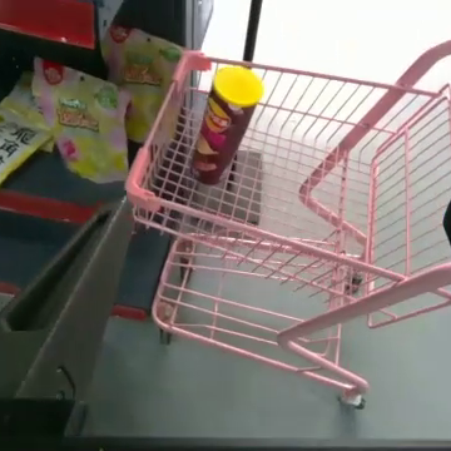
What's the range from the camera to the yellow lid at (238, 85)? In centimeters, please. 53.8 cm
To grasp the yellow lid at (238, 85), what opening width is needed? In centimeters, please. 6.5 cm
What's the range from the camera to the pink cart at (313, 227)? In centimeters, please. 140.6 cm
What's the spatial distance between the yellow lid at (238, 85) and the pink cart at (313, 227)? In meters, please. 0.915 m
